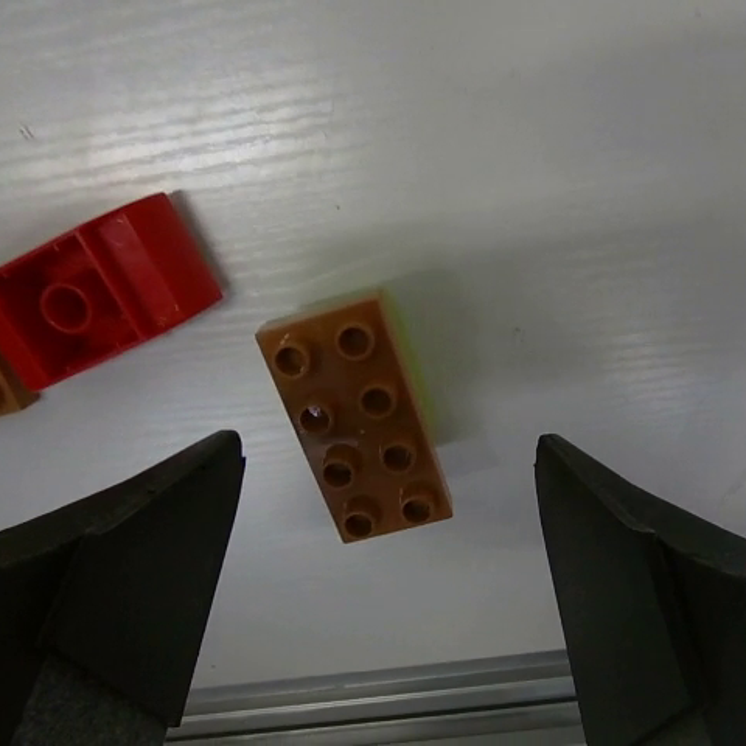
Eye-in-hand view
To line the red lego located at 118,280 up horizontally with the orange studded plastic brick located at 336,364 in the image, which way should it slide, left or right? right
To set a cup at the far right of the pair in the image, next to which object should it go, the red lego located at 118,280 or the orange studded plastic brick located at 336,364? the orange studded plastic brick
